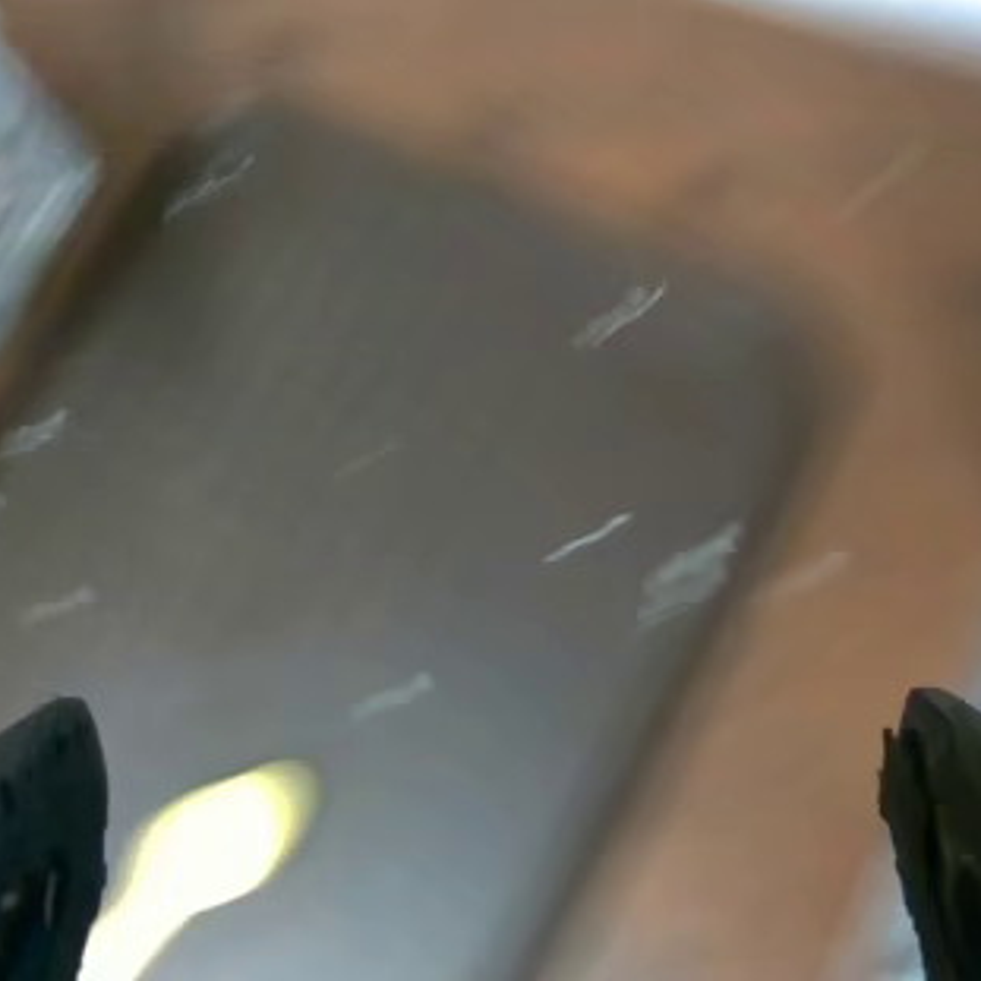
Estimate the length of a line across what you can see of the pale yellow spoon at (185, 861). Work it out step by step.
Real size ≈ 3.7 cm
Endpoints: (152, 817), (216, 903)
Apparent size = √((216 − 152)² + (903 − 817)²) = 107 px
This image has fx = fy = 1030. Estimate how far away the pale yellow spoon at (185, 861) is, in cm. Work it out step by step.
Depth = focal length × real size / apparent size = 1030 × 3.7 / 107 = 35.6 cm
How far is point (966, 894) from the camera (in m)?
0.082
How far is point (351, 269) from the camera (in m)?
0.413
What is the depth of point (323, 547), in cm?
37.8
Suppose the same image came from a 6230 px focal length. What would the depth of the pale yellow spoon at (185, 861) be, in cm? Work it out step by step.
Depth = focal length × real size / apparent size = 6230 × 3.7 / 107 = 215.4 cm
